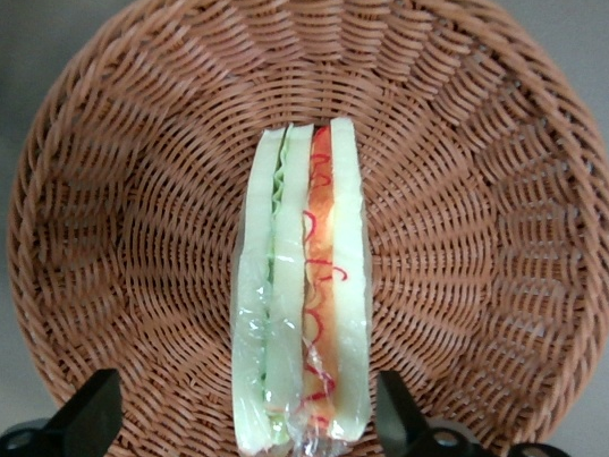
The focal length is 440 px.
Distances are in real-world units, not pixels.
Now find how far point (497, 187) is from point (312, 22).
Roughly 0.128 m.
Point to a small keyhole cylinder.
Not in view.
Determine whether the sandwich or point (501, 174) is closer to the camera.
The sandwich.
